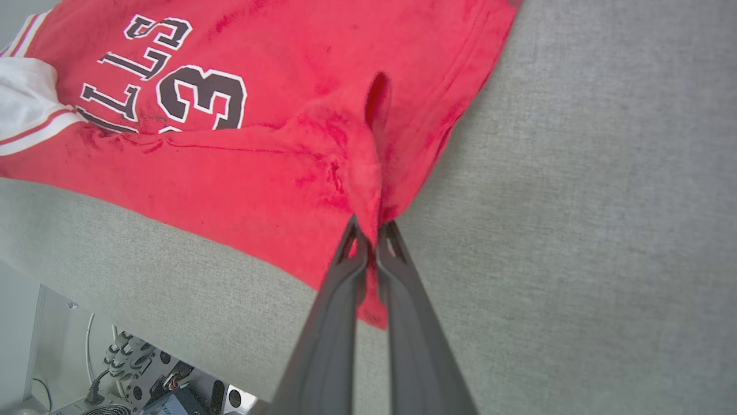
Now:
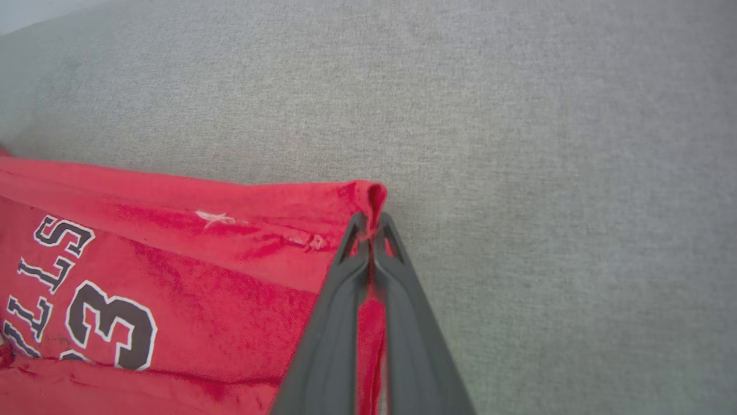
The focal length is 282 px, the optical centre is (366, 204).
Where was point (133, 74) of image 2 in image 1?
out of view
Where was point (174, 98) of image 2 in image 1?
out of view
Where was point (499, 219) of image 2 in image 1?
[602, 43]
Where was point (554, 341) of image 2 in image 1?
[646, 161]
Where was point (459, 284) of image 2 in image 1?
[553, 106]
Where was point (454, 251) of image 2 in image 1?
[550, 74]
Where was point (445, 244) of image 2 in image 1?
[541, 68]
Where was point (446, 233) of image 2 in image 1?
[544, 57]
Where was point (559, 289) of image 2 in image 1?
[658, 112]
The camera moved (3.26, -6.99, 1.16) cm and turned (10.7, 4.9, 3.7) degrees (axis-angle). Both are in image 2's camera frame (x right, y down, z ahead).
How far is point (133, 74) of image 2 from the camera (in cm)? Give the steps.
Match in image 1: out of view, so can't triangulate
Estimated depth: about 24.8 cm
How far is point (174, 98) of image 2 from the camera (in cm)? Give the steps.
Match in image 1: out of view, so can't triangulate
Estimated depth: about 22.5 cm
